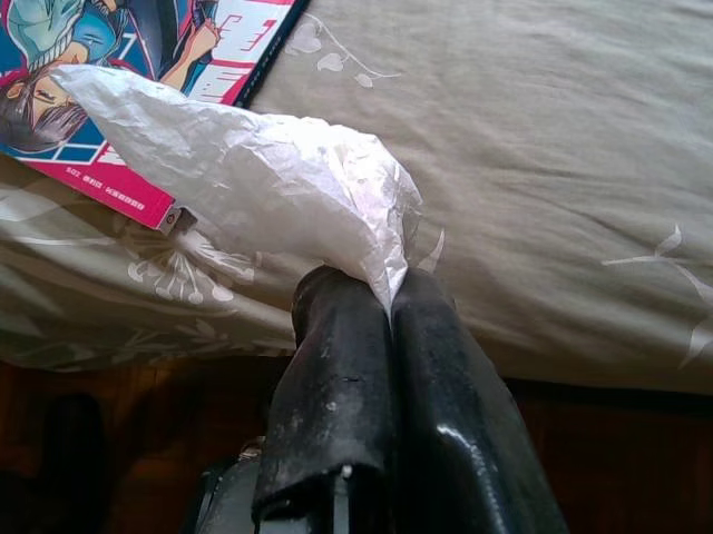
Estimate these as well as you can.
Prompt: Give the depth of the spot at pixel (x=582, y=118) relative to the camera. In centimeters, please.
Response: 28.6

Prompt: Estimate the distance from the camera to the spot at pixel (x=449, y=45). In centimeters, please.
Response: 29.2

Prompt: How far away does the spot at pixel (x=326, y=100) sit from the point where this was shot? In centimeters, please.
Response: 28.2

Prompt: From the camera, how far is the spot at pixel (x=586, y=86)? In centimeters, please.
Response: 29.1

